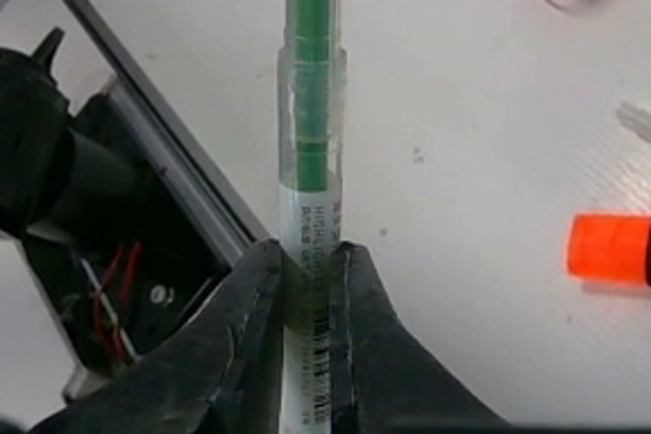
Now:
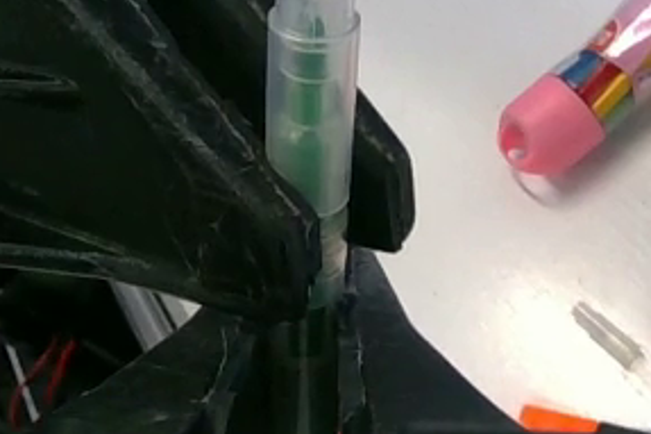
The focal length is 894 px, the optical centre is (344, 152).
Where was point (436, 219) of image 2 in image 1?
[462, 53]
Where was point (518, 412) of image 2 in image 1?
[571, 225]
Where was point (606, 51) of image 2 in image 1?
out of view
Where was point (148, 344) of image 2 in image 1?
[206, 232]
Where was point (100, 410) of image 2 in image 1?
on the gripper
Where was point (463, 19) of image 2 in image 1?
out of view
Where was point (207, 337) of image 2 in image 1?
on the gripper
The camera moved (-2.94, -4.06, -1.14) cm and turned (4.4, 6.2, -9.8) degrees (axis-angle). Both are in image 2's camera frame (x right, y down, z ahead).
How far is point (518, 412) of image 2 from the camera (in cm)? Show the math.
Same point in image 1: (571, 225)
Lens distortion: small
Without the rotation = (571, 225) rotated by (-4.4, -6.2, 9.8) degrees = (451, 321)
Disparity in y = 321 − 412 = -91 px
Pixels from centre = 321 − 152 = 169 px
Depth = (focal length × move down − pixels from centre × move ahead) ÷ disparity = (894 × (-4.06) − 169 × (-1.14)) ÷ (-91) = (-3629.64 − (-192.66)) ÷ (-91) = -3436.98 ÷ (-91) = 37.8 cm
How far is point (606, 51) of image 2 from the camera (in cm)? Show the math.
Same point in image 1: out of view, so can't triangulate
Depth ≈ 41.3 cm
